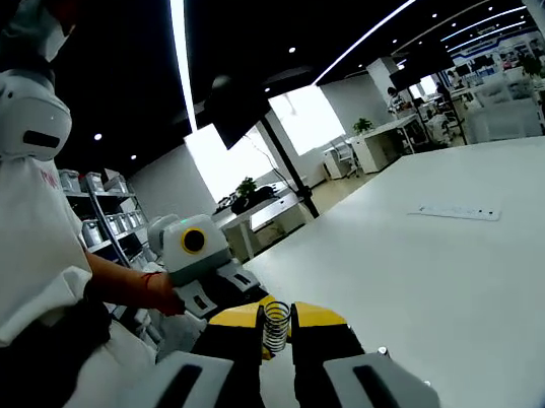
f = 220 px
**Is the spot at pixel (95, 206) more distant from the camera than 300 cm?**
No

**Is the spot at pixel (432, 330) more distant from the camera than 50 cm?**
No

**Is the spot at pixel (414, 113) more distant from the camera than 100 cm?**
Yes

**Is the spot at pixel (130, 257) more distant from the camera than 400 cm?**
No

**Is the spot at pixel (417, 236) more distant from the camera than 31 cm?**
Yes

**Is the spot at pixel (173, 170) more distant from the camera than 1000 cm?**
No

